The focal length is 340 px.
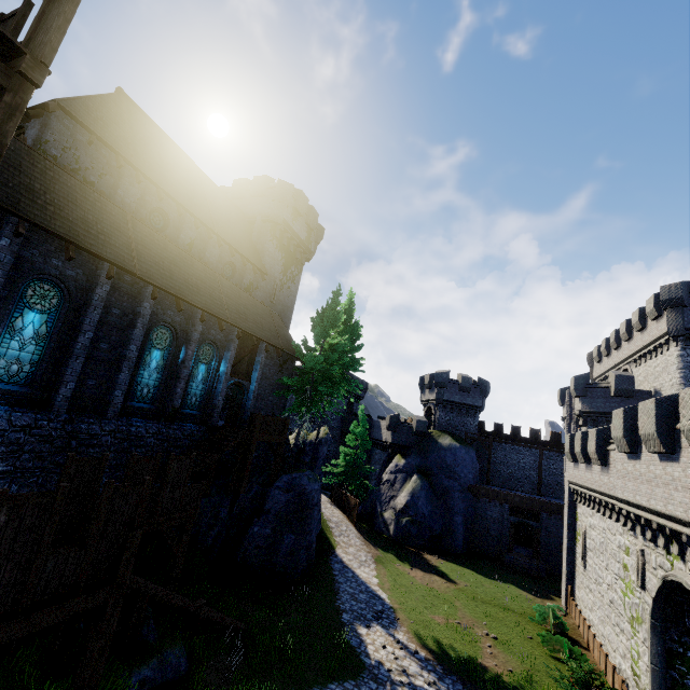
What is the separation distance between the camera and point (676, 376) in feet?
81.5

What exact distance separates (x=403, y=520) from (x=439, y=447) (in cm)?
848

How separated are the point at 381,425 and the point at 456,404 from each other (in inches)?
421

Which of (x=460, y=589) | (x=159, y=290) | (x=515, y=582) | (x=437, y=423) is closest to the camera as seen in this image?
(x=159, y=290)

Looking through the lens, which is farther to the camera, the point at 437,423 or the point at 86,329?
the point at 437,423

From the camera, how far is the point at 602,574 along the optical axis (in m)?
18.4

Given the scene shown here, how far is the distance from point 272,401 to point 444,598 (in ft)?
55.4

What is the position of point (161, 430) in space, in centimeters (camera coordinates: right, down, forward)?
(-862, 402, 1619)

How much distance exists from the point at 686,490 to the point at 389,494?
90.8 ft

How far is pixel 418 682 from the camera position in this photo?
1384 centimetres

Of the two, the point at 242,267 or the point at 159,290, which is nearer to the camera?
the point at 159,290

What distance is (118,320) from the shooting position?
14469mm

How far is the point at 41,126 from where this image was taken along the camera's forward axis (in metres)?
14.5

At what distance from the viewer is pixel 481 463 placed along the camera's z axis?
133 feet

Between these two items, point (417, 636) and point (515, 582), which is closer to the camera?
point (417, 636)

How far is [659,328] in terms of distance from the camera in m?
27.1

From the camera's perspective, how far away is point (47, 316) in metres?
12.2

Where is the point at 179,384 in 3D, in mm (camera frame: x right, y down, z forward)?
(-8192, 1948, 17078)

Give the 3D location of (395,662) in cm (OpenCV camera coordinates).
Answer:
(215, 1365, 1483)

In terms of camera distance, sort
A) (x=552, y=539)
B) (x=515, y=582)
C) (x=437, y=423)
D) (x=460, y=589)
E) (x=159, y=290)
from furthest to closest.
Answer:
1. (x=437, y=423)
2. (x=552, y=539)
3. (x=515, y=582)
4. (x=460, y=589)
5. (x=159, y=290)

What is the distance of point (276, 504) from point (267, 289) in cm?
1664

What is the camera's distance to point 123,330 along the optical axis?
14.7 meters

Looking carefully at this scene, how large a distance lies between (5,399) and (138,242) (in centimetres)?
801
